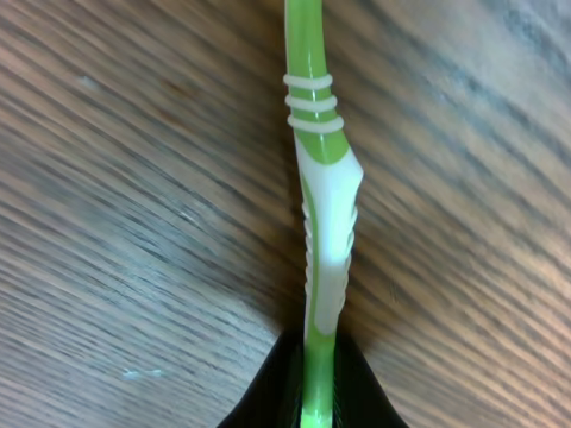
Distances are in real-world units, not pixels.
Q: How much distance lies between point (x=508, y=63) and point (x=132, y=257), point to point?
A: Approximately 86 millimetres.
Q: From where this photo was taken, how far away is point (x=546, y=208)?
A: Approximately 77 millimetres.
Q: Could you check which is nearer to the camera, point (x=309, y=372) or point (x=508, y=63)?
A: Point (x=508, y=63).
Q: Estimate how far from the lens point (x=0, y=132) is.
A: Approximately 80 millimetres.
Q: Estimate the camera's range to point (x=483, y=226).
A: Approximately 80 millimetres.
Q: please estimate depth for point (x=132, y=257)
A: Approximately 89 millimetres.
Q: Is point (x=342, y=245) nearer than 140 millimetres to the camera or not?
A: Yep.
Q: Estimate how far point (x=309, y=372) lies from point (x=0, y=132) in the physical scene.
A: Approximately 81 millimetres.
